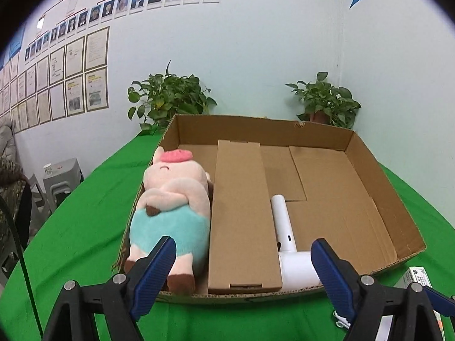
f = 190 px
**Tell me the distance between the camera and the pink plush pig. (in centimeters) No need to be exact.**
20

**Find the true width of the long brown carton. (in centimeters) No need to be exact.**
8

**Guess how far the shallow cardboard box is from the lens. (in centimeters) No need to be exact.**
29

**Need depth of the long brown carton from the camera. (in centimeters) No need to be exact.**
23

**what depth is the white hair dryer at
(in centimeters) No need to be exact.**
24

